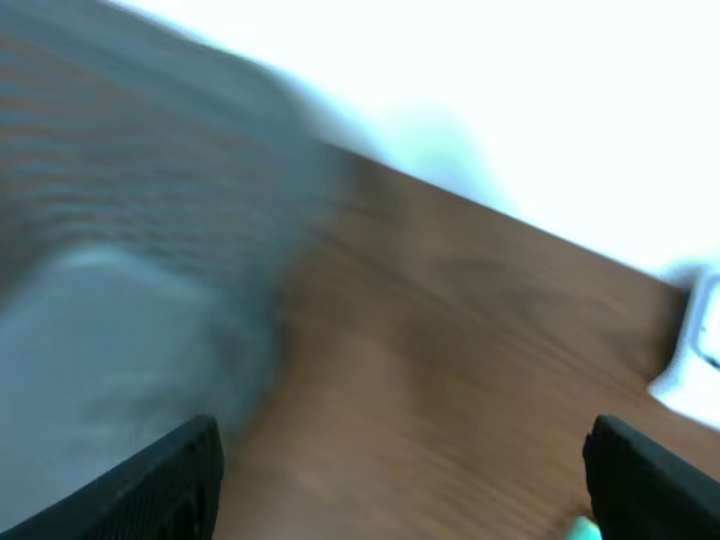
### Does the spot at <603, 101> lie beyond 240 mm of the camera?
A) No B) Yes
B)

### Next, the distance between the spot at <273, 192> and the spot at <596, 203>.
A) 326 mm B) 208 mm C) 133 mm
A)

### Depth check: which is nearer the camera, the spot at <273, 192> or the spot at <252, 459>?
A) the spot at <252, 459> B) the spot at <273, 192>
A)

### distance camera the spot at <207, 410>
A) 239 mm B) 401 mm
B)

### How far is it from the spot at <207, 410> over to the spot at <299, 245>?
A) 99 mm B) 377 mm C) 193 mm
C)

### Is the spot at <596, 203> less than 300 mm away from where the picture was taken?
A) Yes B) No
B)

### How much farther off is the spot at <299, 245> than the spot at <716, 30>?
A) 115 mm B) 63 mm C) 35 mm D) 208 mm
D)

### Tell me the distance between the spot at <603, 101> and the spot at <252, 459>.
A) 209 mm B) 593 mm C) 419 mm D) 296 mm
C)

